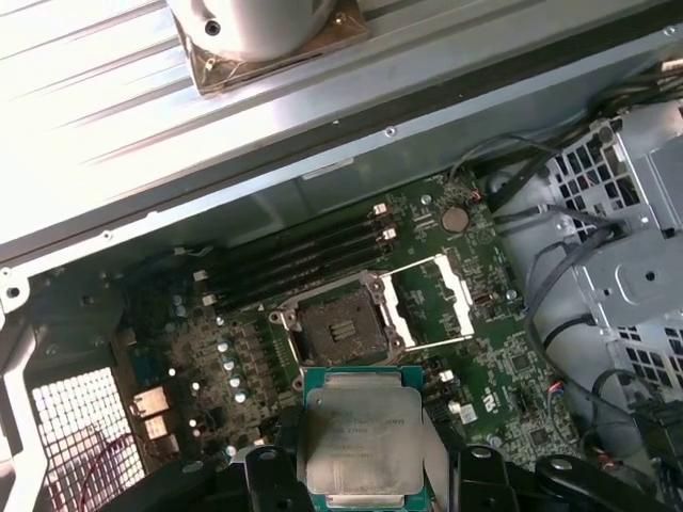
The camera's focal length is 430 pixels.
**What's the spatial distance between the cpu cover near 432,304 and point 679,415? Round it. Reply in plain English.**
That's roughly 7 inches.

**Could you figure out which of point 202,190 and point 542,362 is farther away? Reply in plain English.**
Probably point 542,362.

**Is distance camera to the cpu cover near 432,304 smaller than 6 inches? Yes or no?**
no

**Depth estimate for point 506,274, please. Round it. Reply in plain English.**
Close to 13 inches.

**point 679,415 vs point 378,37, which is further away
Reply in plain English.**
Point 378,37 is the more distant one.

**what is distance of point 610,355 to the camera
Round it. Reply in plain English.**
The depth is 14 inches.

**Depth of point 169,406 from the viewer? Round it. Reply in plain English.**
I'd estimate 12 inches.

